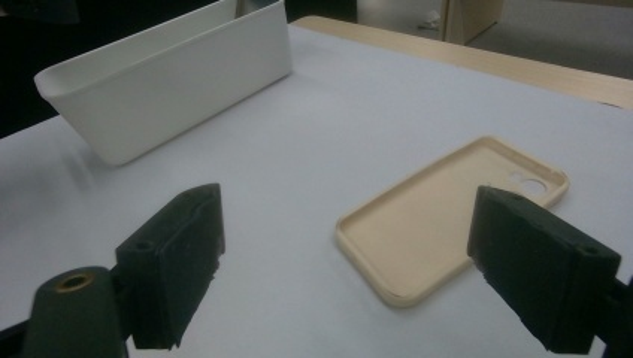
Which is the more faraway one, pixel <33, 234> or pixel <281, 270>? Pixel <33, 234> sits farther back.
Which is the more faraway one, pixel <124, 199> or pixel <539, 279>? Pixel <124, 199> sits farther back.
Which is the more faraway one, pixel <430, 21> or pixel <347, 233>? Pixel <430, 21> sits farther back.
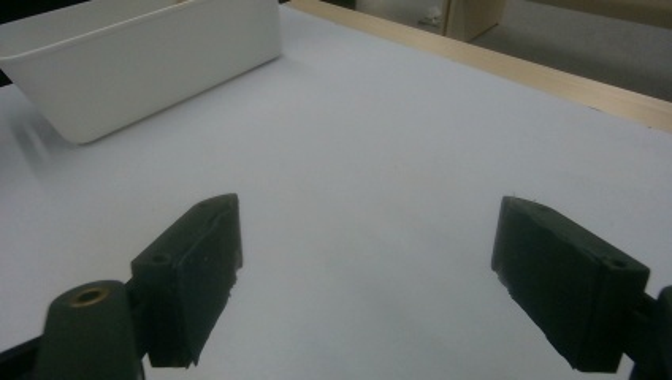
Which is the more faraway one, pixel <179, 105> or pixel <305, 309>? Pixel <179, 105> sits farther back.
Which is the more faraway one, pixel <549, 30> or pixel <366, 347>? Pixel <549, 30> sits farther back.
Which is the more faraway one, pixel <254, 357> or pixel <59, 222>? Pixel <59, 222> sits farther back.
